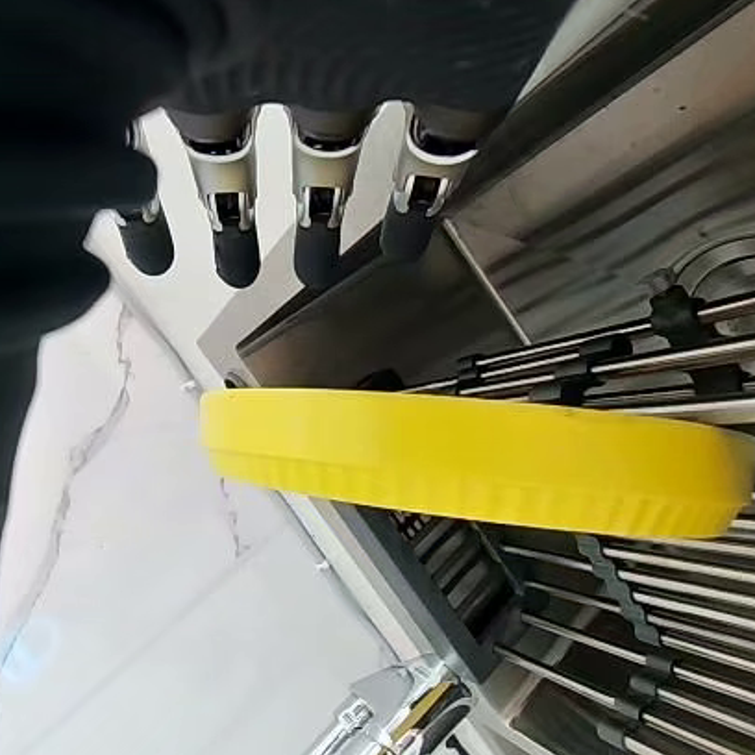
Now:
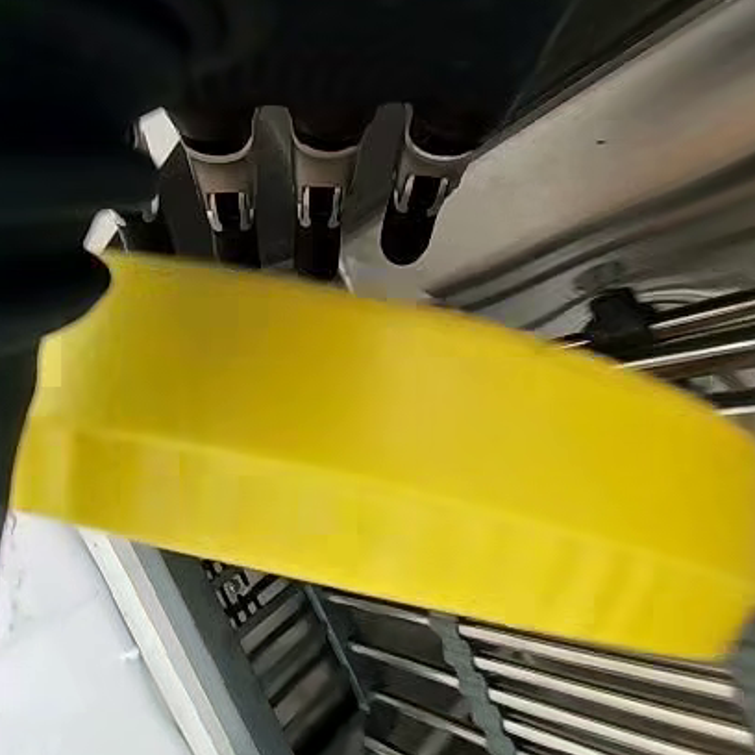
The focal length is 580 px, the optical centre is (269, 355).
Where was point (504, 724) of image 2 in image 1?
[633, 595]
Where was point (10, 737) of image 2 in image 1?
[248, 628]
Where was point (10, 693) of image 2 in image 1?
[242, 597]
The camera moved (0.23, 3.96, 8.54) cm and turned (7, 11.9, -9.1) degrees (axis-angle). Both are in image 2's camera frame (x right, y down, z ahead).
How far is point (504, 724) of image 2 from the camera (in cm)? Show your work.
In image 1: (633, 595)
Lens distortion: small
With the camera's turn undone = (633, 595) rotated by (-7, -11.9, 9.1) degrees = (455, 699)
Parallax in x = 455 − 504 = -49 px
Pixels from centre = 455 − 269 = 186 px
Depth = (focal length × move right − pixels from centre × move ahead) / parallax = (580 × 0.23 − 186 × 8.54) / (-49) = (133.4 − 1588.44) / (-49) = -1455.04 / (-49) = 29.7 cm
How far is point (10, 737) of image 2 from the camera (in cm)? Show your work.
In image 1: (248, 628)
Lens distortion: small
With the camera's turn undone = (248, 628) rotated by (-7, -11.9, 9.1) degrees = (64, 716)
Parallax in x = 64 − 10 = 54 px
Pixels from centre = 64 − 269 = -205 px
Depth = (focal length × move right − pixels from centre × move ahead) / parallax = (580 × 0.23 − (-205) × 8.54) / 54 = (133.4 − (-1750.7)) / 54 = 1884.1 / 54 = 34.9 cm
